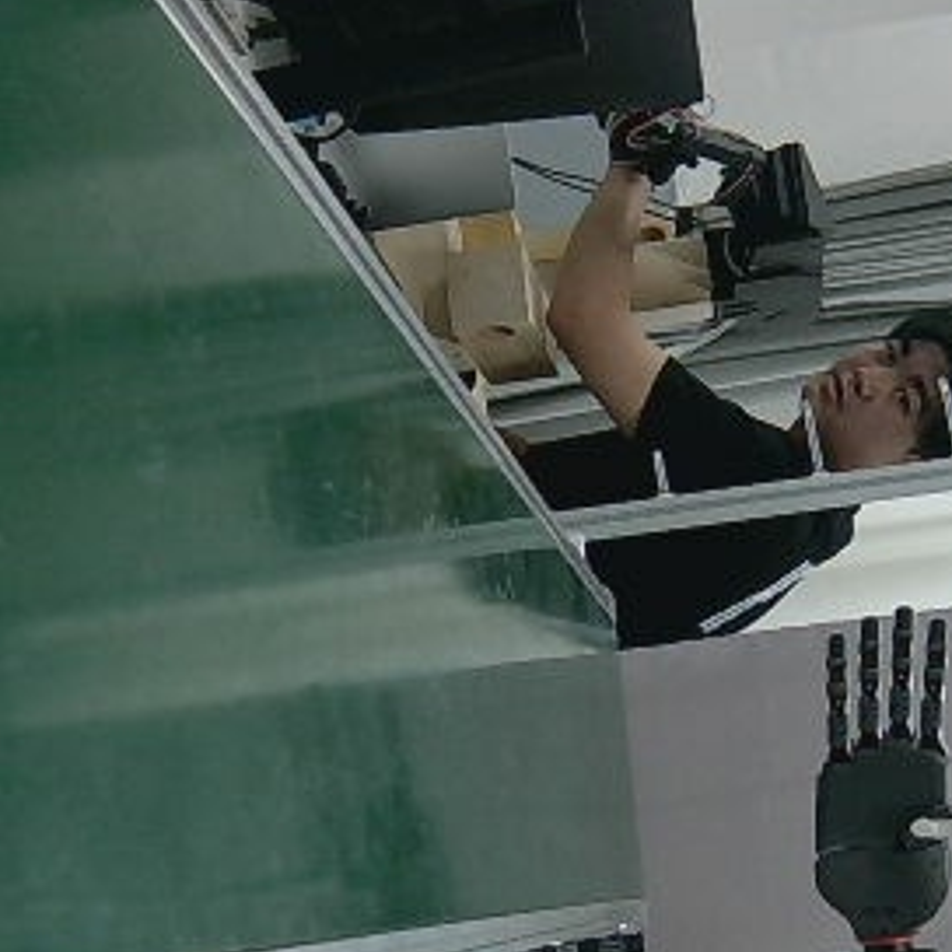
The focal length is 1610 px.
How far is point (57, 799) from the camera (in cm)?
30.8
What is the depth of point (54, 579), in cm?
31.9
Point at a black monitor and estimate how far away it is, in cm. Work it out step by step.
Position in the image: (547, 26)
Edge pixels: (296, 58), (692, 6)
Apparent span = sqrt((692 - 296)^2 + (58 - 6)^2) = 399 px
True span ≈ 31.1 cm
Depth = focal length * true span / apparent span = 1610 * 31.1 / 399 = 125.5 cm
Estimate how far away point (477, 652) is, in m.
0.811
